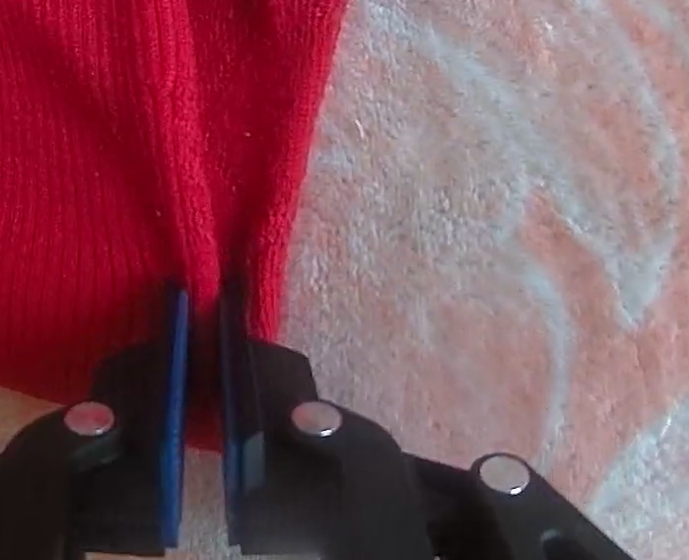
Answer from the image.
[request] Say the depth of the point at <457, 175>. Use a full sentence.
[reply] The point at <457, 175> appears at a camera distance of 10.2 centimetres.
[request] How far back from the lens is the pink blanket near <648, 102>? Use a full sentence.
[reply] From where the picture was taken, the pink blanket near <648, 102> is about 9.2 centimetres away.
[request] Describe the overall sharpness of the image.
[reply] slightly soft and grainy
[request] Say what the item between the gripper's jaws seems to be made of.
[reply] ribbed knit fabric
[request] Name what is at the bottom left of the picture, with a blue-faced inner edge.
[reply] a black gripper finger
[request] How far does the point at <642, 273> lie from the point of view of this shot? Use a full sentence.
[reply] In camera coordinates, the point at <642, 273> has a depth of 9.3 centimetres.
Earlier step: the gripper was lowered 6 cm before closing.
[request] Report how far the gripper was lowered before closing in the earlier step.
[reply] 6 cm
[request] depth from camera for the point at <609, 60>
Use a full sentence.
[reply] From where the picture was taken, the point at <609, 60> is about 9.4 centimetres away.
